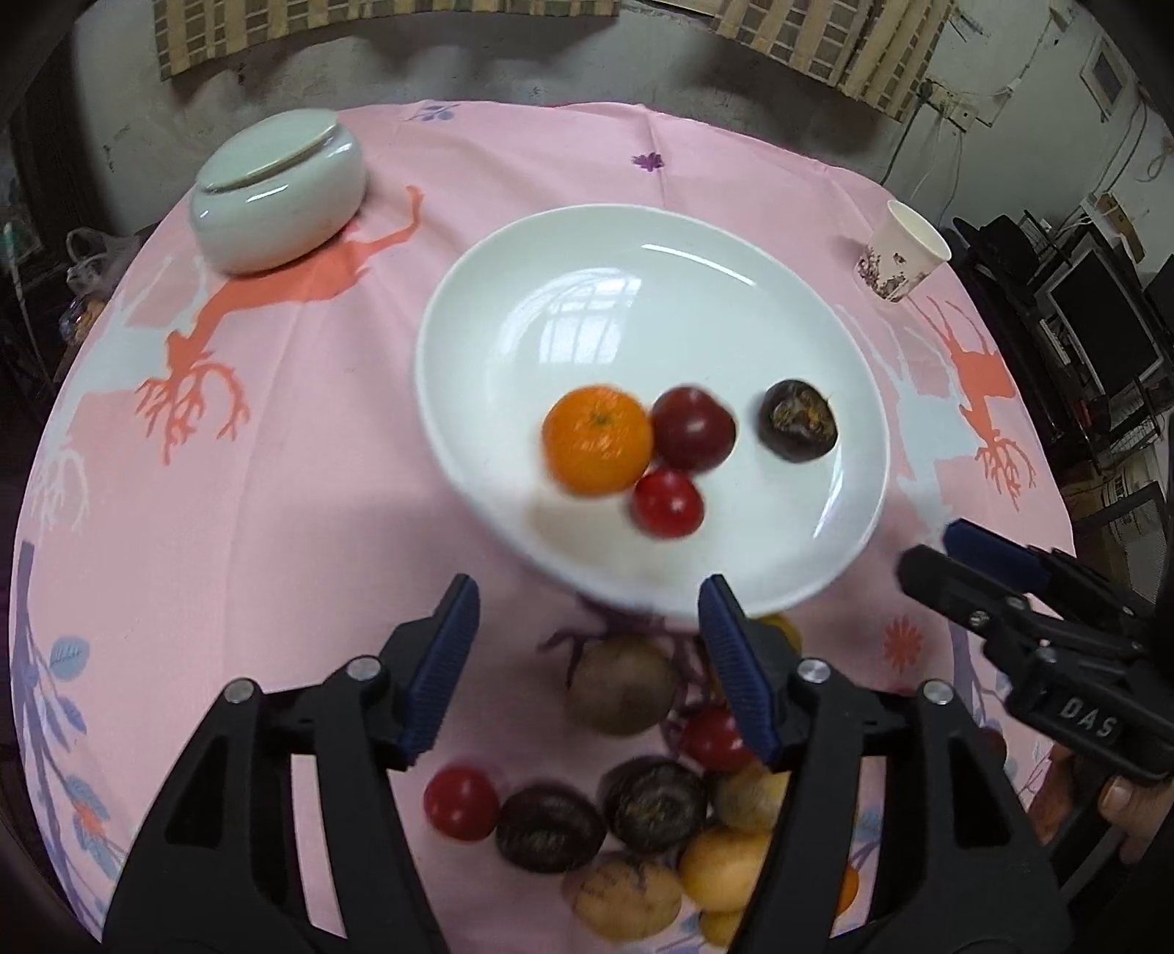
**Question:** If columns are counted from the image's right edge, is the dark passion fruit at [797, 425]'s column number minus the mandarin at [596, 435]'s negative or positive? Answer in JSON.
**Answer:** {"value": "negative"}

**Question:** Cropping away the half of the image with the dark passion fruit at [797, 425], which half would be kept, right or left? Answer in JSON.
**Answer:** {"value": "left"}

